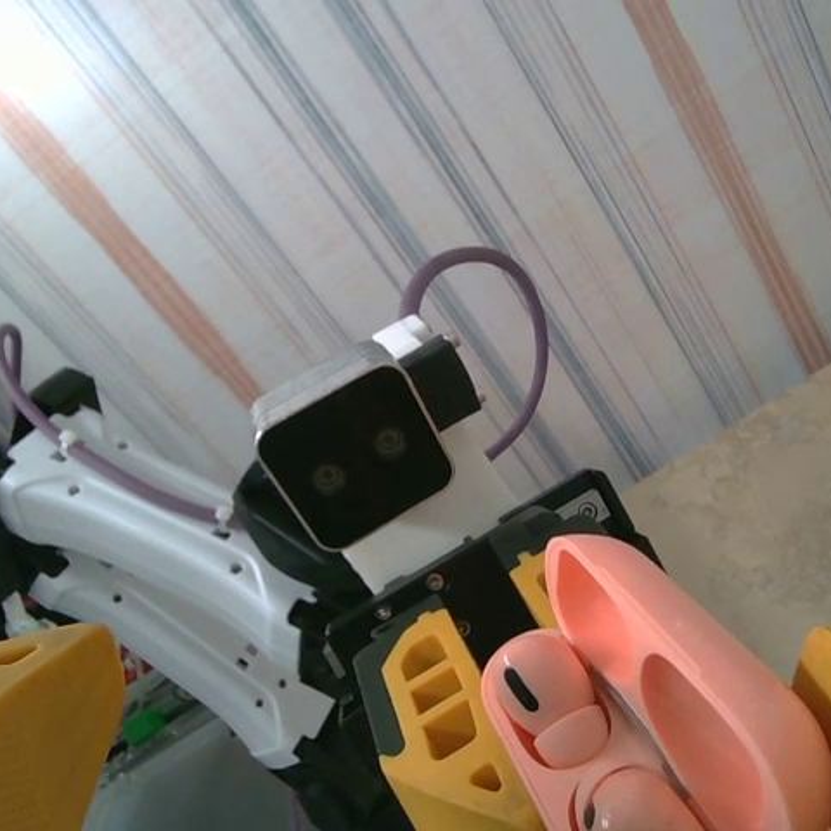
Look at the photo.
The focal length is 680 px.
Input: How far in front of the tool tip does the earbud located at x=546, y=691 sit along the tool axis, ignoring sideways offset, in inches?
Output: 0.3 inches
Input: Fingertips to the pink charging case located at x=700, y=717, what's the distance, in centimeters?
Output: 3.4 centimeters
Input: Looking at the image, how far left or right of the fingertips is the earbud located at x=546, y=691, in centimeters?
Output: Right: 1.4 centimeters
